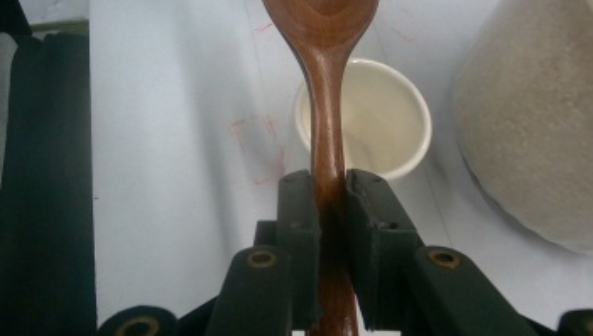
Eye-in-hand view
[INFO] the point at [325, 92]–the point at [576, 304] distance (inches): 8.6
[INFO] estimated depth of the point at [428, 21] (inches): 11.3
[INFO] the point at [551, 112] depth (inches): 6.1
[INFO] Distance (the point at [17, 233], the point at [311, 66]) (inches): 10.5
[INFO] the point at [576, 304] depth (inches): 8.5
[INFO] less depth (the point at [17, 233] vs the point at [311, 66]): point at [311, 66]
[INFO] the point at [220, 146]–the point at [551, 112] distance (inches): 6.8
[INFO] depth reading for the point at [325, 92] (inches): 4.2
